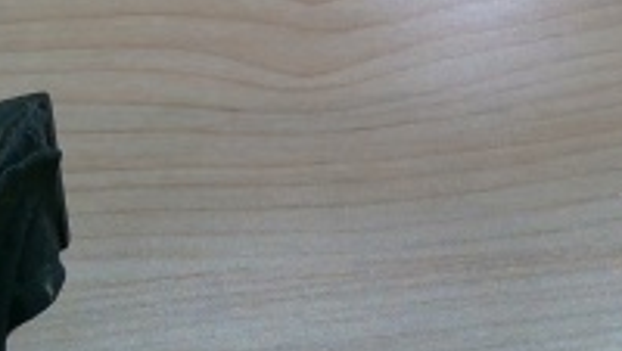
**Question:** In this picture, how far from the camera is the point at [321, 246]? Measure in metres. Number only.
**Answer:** 0.132

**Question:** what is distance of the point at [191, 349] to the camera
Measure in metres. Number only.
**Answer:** 0.121

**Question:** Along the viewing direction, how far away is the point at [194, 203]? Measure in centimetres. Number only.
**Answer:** 13.8

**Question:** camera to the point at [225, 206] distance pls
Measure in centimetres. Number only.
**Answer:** 13.8

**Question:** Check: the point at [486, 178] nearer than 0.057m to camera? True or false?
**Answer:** false

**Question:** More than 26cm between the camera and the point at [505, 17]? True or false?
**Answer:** false

